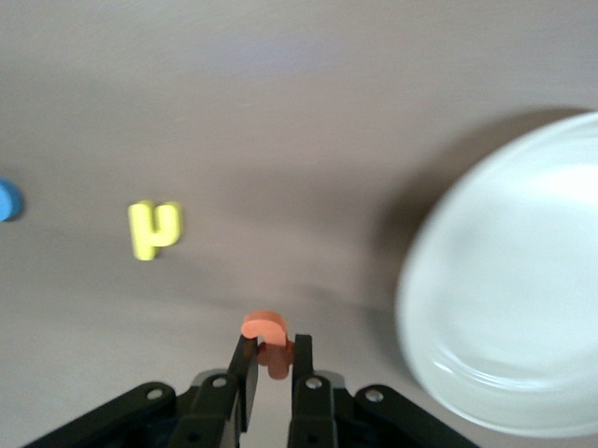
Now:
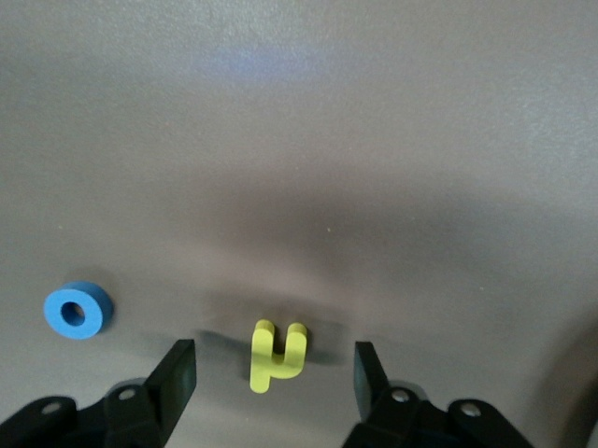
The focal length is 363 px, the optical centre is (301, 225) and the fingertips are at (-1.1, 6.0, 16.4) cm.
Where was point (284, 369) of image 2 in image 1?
[162, 238]
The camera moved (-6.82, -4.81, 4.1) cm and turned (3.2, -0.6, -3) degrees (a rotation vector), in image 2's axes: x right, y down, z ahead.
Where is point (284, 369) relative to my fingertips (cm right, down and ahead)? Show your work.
Match in image 1: (162, 238)
Lens distortion: small
Corrected for the turn = (162, 238) rotated by (-3.2, 0.6, 3) degrees = (165, 251)
Parallax in x = 165 - 284 = -119 px
Pixels from centre = 165 - 301 = -136 px
Depth = (focal length · move right - pixels from centre · move ahead) / parallax = (363 · (-6.82) - (-136) · 4.1) / (-119) = (-2475.66 - (-557.6)) / (-119) = -1918.06 / (-119) = 16.1 cm
Right of the camera = (x - centre x) · depth / focal length = (284 - 301) · 16.1 / 363 = -0.8 cm
Down from the camera = (y - centre y) · depth / focal length = (369 - 225) · 16.1 / 363 = 6.4 cm
From the fingertips = (right, down, depth) - fingertips = (-0.8, 6.4, 16.1) - (-1.1, 6.0, 16.4) = (0.3, 0.4, -0.3) cm
Is that point where the fingertips would close? yes
